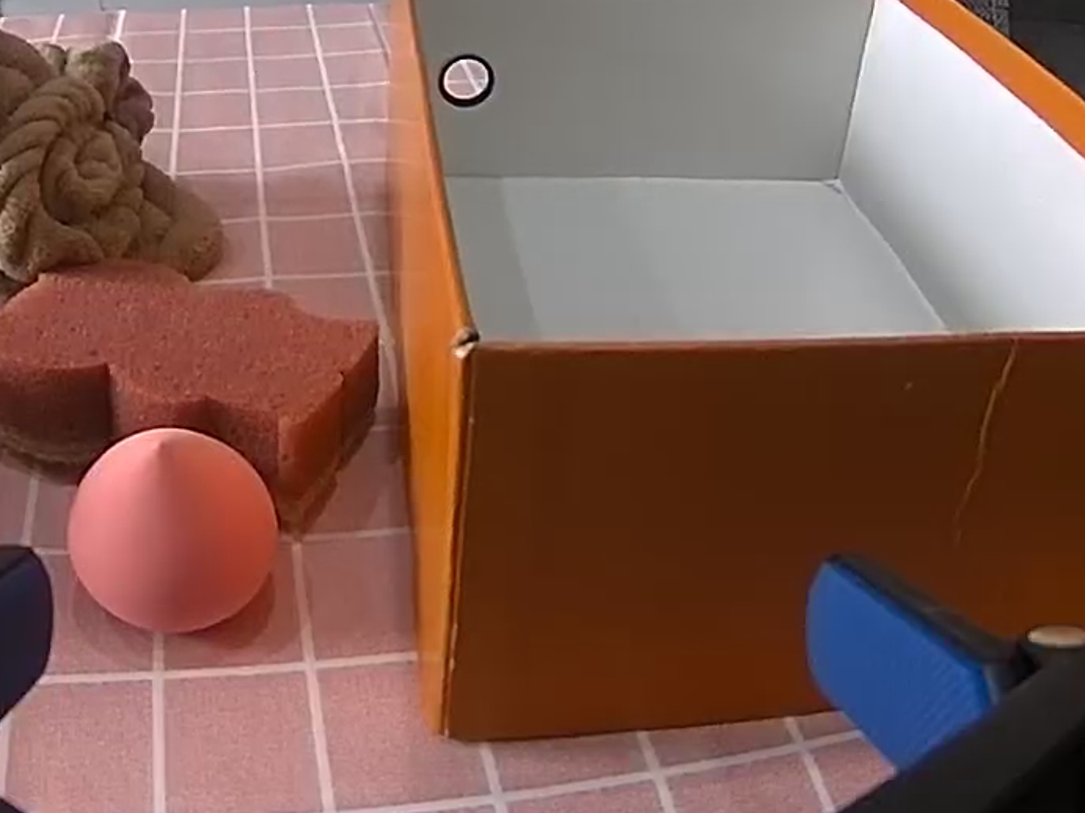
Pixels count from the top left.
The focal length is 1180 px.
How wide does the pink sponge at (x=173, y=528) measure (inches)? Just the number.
2.0
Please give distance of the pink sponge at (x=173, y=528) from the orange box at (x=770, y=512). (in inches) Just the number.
5.1
